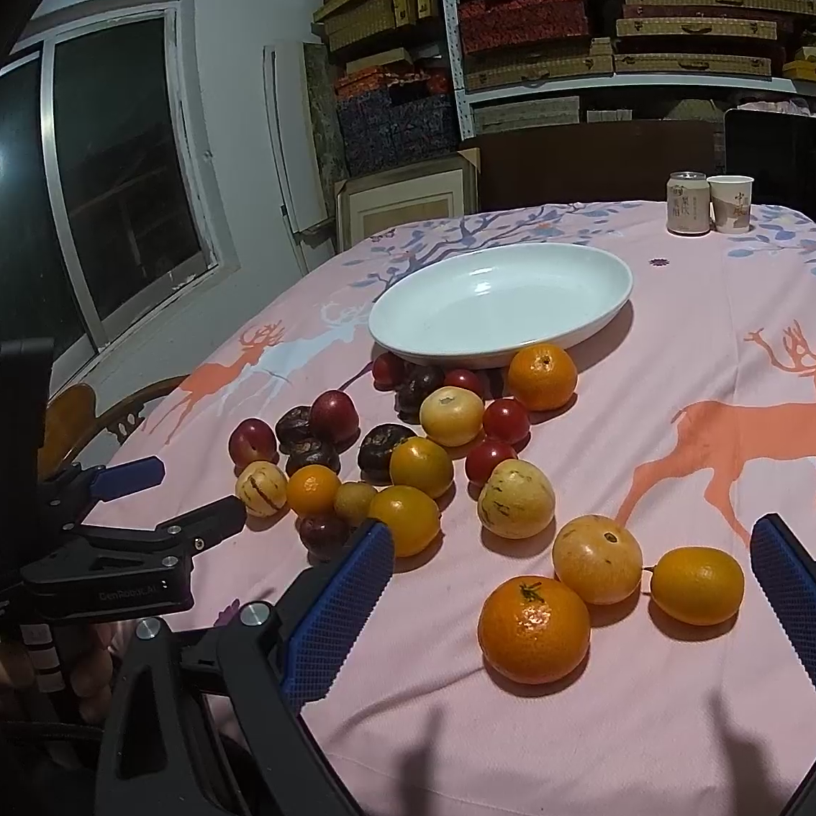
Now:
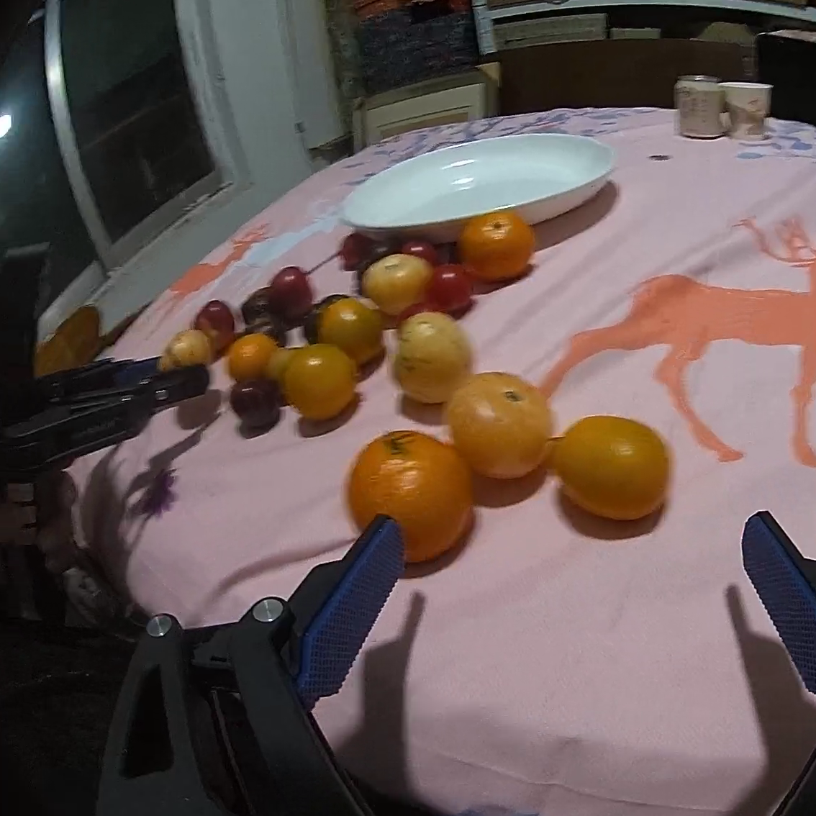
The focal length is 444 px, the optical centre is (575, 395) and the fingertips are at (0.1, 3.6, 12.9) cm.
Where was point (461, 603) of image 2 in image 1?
[598, 708]
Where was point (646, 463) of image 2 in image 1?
[727, 582]
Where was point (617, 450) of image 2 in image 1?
[703, 574]
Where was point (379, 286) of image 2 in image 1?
[439, 421]
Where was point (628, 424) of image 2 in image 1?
[709, 552]
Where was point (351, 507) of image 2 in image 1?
[490, 648]
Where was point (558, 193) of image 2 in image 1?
[591, 320]
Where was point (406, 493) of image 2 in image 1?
[549, 633]
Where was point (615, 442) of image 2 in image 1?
[701, 568]
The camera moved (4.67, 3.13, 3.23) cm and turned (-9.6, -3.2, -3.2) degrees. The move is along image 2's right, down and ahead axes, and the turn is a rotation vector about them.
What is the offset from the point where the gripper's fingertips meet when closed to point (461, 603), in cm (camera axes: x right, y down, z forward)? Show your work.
Match in image 1: (598, 708)
Lens distortion: large, but it mostly cancels out here
Corrected for the turn = (598, 708) rotated by (9.6, 3.2, 3.2) degrees = (606, 610)
Parallax in x = 606 - 461 = 145 px
Pixels from centre = 606 - 575 = 31 px
Depth = (focal length × move right - pixels from centre × move ahead) / parallax = (444 × 4.67 - 31 × 3.23) / 145 = (2073.48 - 100.13) / 145 = 1973.35 / 145 = 13.6 cm
Right of the camera ≈ -3.9 cm
Down from the camera ≈ 7.1 cm
Offset = (right, down, depth) - fingertips = (-3.9, 7.1, 13.6) - (0.1, 3.6, 12.9) = (-4.0, 3.5, 0.7) cm
Between the fingers? no
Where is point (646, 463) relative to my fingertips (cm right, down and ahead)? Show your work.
Match in image 1: (727, 582)
Lens distortion: too large to triangulate
Depth by eye ≈ 13.5 cm
Right of the camera = (x - centre x) × depth / focal length = (646 - 575) × 13.5 / 444 = 2.2 cm
Down from the camera = (y - centre y) × depth / focal length = (463 - 395) × 13.5 / 444 = 2.1 cm
Offset = (right, down, depth) - fingertips = (2.2, 2.1, 13.5) - (0.1, 3.6, 12.9) = (2.1, -1.5, 0.6) cm
Between the fingers? maybe
